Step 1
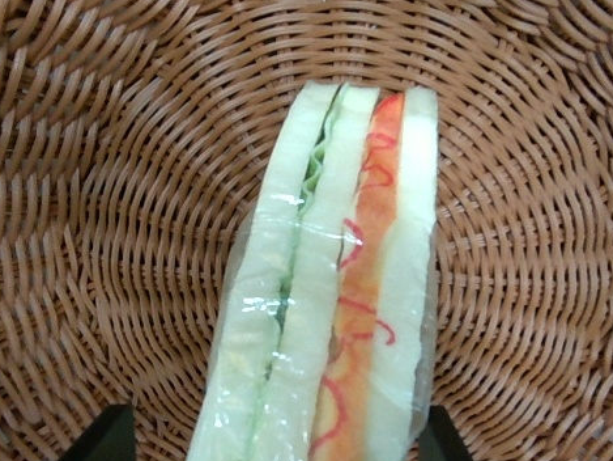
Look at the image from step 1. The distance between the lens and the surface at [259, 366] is 119 millimetres.
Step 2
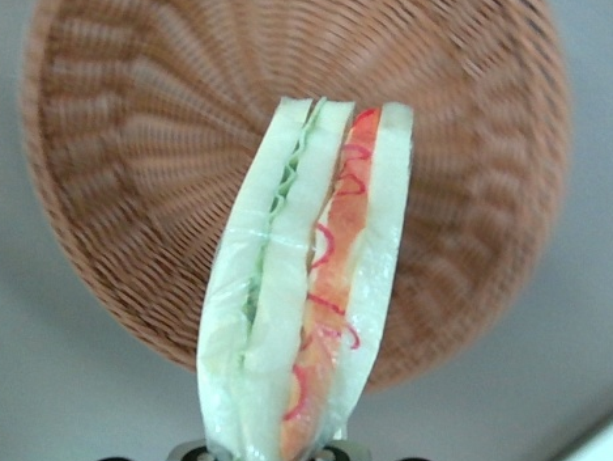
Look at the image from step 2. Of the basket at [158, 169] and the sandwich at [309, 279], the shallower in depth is the sandwich.
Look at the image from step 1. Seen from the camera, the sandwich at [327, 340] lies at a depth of 122 millimetres.
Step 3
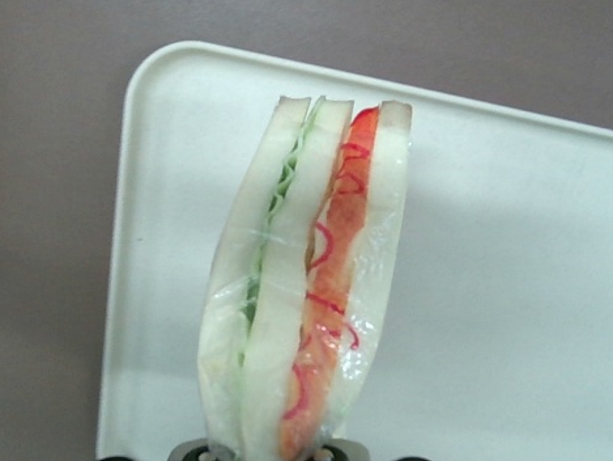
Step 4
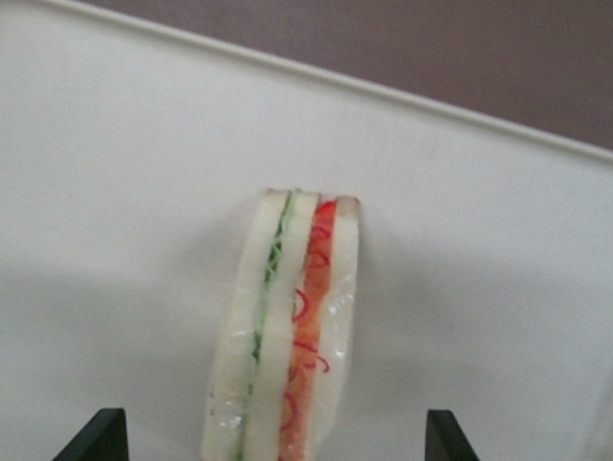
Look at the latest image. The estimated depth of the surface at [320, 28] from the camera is 239 millimetres.
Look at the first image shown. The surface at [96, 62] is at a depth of 185 millimetres.
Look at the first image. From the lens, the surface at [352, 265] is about 132 millimetres away.
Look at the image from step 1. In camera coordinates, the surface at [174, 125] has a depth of 200 millimetres.
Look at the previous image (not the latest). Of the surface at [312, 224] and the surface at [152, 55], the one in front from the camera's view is the surface at [312, 224].
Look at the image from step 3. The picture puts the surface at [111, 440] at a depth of 300 millimetres.
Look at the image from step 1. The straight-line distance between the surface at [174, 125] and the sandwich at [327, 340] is 117 millimetres.
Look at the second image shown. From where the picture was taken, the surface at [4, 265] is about 392 millimetres away.
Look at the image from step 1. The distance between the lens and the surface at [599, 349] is 197 millimetres.
